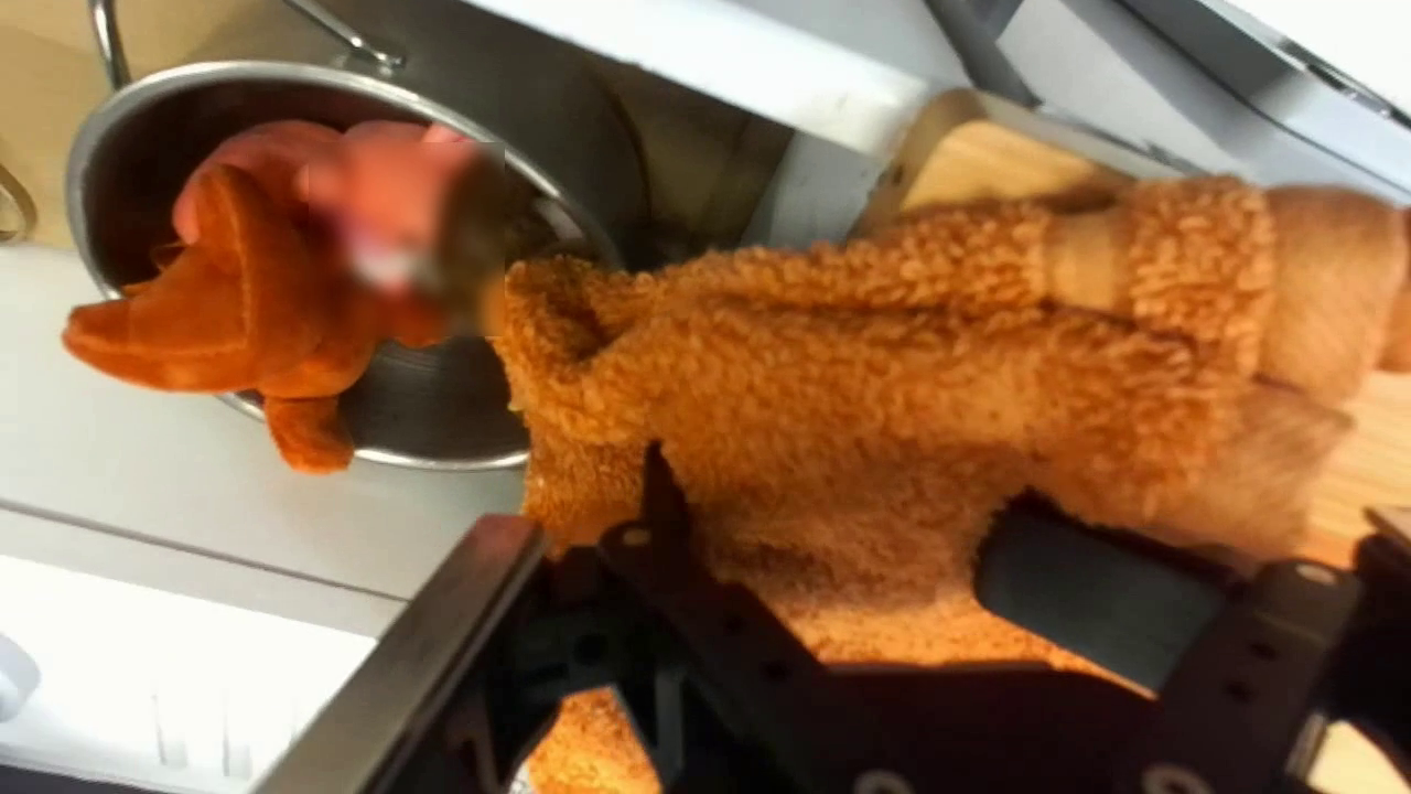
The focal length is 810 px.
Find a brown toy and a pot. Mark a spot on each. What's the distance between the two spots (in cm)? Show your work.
Brown toy: pixel (1109, 356), depth ~ 10.9 cm
Pot: pixel (335, 62), depth ~ 13.1 cm
Offset across the image ~ 12.4 cm
Depth offset = 13.1 - 10.9 = 2.2 cm
Total distance = sqrt(offset across the image**2 + depth offset**2) = sqrt(12.4**2 + 2.2**2) = 12.6 cm
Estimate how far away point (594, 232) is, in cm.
16.8
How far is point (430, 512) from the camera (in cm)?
22.3
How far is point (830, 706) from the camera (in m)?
0.078
